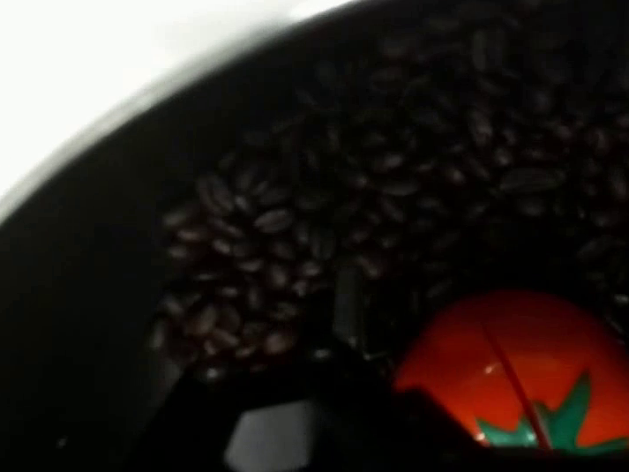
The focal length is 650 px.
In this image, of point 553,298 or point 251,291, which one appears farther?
point 251,291

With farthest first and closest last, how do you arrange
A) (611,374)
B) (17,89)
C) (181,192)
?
(17,89), (181,192), (611,374)

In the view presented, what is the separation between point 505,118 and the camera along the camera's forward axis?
146 mm

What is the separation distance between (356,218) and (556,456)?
85mm

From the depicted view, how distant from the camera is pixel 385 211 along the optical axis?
0.164 metres

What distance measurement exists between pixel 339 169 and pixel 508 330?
57 mm

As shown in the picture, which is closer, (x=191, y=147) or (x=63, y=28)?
(x=191, y=147)

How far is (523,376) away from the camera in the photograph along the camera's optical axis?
13.9 cm

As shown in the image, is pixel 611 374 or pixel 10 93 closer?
pixel 611 374

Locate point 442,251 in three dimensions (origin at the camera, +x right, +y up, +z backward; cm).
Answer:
(3.3, -0.4, -16.4)

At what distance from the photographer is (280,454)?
11.6 cm

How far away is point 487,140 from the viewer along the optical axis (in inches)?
5.90

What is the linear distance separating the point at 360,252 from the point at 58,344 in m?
0.075

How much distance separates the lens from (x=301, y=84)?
147 millimetres

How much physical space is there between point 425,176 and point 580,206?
0.038 meters

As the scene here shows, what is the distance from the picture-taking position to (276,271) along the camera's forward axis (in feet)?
0.583

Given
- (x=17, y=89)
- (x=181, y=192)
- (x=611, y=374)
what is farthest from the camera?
(x=17, y=89)

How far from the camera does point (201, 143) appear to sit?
0.155 meters

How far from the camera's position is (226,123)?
0.501ft

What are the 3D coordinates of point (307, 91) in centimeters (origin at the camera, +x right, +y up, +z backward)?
(-0.1, 3.3, -14.8)

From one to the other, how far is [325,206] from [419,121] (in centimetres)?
3.4

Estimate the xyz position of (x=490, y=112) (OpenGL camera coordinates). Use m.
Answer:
(0.041, 0.029, -0.146)

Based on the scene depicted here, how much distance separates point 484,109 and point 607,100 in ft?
0.087
